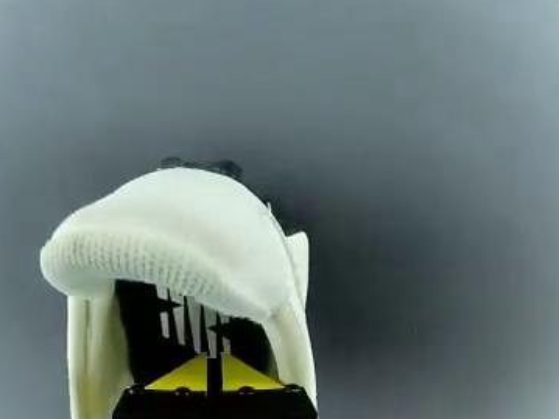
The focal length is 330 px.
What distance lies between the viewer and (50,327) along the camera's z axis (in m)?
0.150

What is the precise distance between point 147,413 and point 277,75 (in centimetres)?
17.7

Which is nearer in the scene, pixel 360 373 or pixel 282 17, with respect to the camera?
pixel 360 373

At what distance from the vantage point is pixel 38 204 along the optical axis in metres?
0.159

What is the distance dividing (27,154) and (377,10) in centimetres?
25.7

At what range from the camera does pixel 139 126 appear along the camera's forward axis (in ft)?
0.559

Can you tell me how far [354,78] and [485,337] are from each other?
18.3 centimetres

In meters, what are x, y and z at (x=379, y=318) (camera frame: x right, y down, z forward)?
(0.057, 0.058, 0.169)

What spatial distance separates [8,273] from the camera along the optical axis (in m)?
0.151

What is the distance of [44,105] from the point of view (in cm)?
16.7

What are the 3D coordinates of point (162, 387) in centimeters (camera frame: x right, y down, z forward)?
(-3.0, 4.8, 7.5)

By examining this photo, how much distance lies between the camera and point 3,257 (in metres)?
0.151

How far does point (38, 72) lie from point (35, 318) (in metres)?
0.169

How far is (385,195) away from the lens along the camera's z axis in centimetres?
17.8

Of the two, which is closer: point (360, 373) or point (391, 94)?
point (360, 373)

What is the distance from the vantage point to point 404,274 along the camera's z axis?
173 mm

